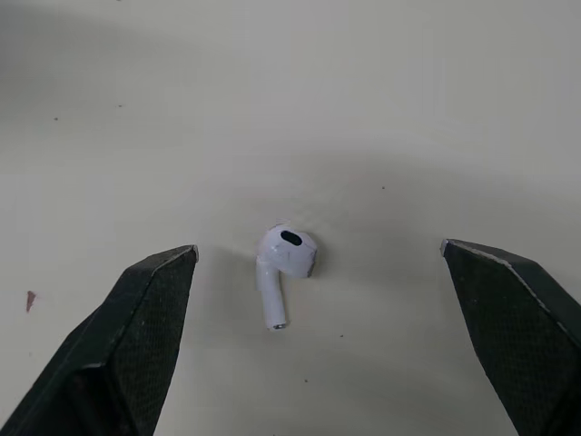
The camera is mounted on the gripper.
(1) Let me know the depth of the spot at pixel x=285, y=184.
Solution: about 12.3cm
(2) How long would a straight line from the spot at pixel x=464, y=304 to the spot at pixel x=361, y=236 be?
Solution: about 3.8cm
(3) How much is the distance from the spot at pixel x=238, y=319 to the spot at pixel x=428, y=262?
Solution: about 6.2cm
(4) From this vantage point, how far off is the spot at pixel x=238, y=319?
Solution: about 11.2cm
(5) how far is the spot at pixel x=388, y=232 from the spot at pixel x=290, y=334 in real life
Solution: about 4.5cm
(6) In this image, is the spot at pixel x=361, y=236 over 8cm away from the camera? (yes/no)
Solution: yes
